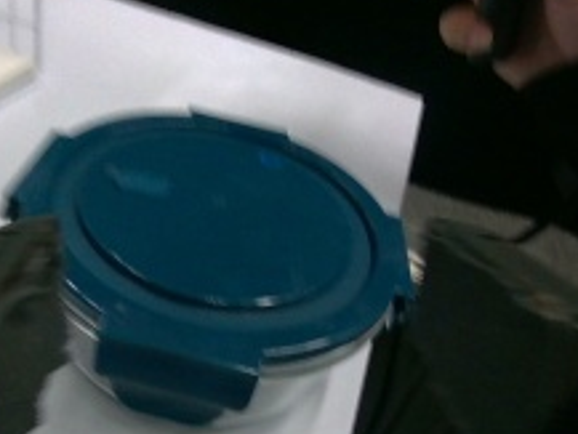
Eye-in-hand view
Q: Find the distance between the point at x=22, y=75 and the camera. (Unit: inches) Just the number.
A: 15.1
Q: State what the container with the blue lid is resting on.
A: The container is on a white surface.
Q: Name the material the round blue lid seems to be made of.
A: Plastic
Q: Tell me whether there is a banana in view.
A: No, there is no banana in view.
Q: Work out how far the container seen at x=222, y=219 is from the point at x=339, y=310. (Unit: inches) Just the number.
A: 2.1
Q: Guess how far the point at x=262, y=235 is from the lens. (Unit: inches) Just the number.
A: 8.5
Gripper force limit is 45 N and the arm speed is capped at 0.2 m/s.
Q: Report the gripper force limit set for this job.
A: 45 N
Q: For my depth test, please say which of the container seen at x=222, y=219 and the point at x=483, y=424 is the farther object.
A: container seen at x=222, y=219
